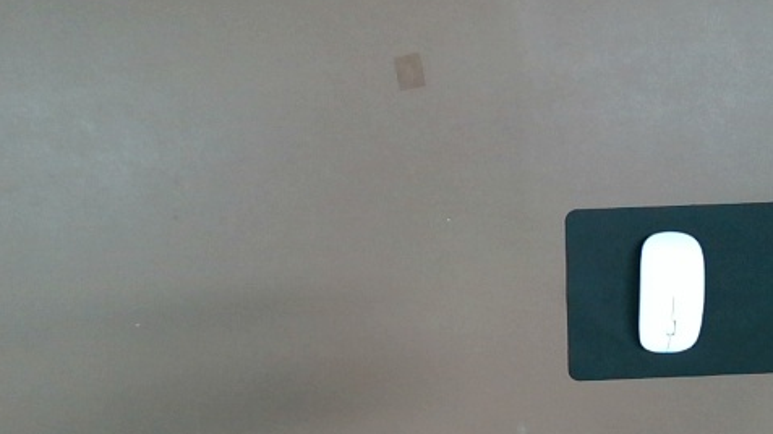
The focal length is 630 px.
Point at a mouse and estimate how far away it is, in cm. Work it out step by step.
Pixel: (671, 269)
Endpoints: (671, 232), (671, 352)
Apparent size = 352 − 232 = 120 px
Actual size ≈ 11.1 cm
Depth = focal length × actual size ÷ apparent size = 630 × 11.1 ÷ 120 = 58.3 cm
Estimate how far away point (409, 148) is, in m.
0.568
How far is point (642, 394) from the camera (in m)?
0.598
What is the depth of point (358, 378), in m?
0.594
